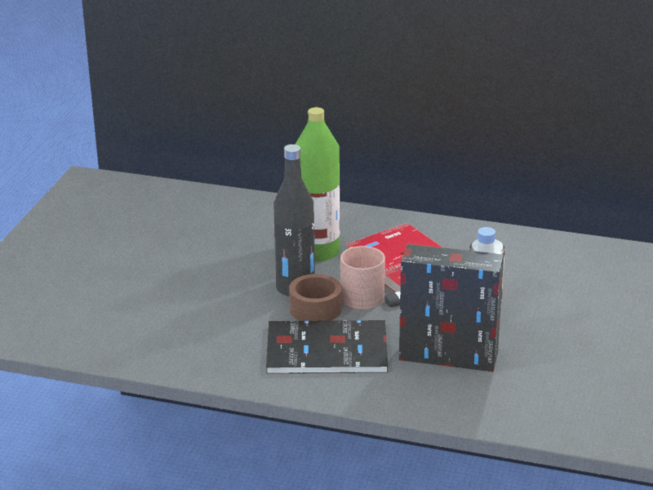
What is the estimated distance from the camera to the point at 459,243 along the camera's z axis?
9.930 feet

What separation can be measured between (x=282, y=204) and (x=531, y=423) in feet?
2.05

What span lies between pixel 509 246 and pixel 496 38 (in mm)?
429

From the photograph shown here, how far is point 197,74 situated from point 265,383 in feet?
3.09

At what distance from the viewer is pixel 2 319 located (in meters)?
2.80

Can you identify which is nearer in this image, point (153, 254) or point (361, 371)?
point (361, 371)

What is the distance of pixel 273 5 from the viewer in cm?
316.8

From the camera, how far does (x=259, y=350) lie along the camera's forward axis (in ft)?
8.88

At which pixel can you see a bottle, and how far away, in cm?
(293, 224), 278.0 cm

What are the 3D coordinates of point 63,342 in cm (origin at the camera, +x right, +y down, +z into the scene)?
(-48.4, 17.9, 273.6)

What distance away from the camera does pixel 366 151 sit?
10.768ft

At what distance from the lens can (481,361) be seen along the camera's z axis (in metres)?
2.64

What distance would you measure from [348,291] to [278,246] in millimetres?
157

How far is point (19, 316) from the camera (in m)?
2.81

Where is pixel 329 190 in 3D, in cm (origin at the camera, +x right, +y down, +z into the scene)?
(0.6, -10.6, 289.8)

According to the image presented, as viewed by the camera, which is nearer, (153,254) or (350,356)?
(350,356)

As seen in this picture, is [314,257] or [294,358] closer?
[294,358]

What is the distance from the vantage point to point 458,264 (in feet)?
8.40
